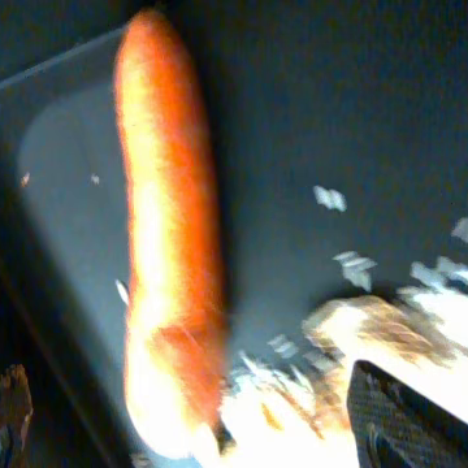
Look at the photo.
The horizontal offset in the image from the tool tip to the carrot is 4 mm left.
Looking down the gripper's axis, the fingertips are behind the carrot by 32 mm.
